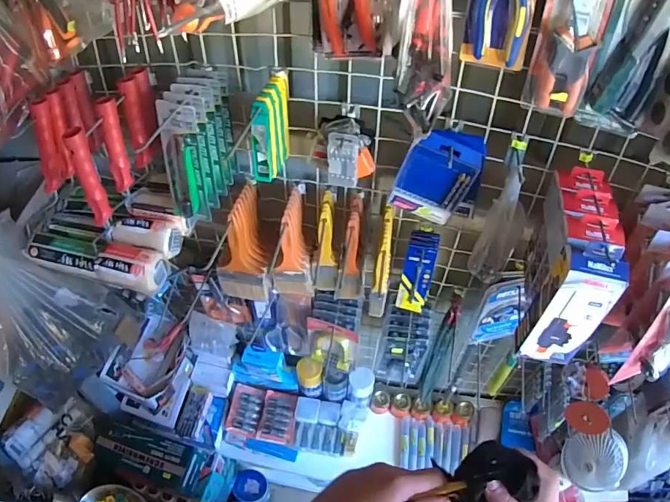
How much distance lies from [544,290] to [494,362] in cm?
65.0

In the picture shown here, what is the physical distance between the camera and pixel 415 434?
1217 millimetres

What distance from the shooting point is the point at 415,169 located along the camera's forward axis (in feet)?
2.080

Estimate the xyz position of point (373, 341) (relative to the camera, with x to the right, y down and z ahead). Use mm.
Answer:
(101, 237, 1169)

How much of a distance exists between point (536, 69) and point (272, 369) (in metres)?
0.966

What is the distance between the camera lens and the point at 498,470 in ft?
1.167

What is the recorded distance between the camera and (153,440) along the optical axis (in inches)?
41.47

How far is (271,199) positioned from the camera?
79.9 centimetres

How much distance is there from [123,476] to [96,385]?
0.900 feet

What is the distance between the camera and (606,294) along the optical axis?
0.498m

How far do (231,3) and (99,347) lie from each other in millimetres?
720

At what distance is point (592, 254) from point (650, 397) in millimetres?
641

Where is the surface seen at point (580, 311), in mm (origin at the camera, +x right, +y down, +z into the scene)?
(324, 81, 530)

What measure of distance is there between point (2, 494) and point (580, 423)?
1.419 m

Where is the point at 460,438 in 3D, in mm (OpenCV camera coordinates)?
(368, 554, 1213)

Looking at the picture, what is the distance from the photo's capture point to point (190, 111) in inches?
21.99

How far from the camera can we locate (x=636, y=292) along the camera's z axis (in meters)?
0.578

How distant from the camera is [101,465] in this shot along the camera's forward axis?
1.050m
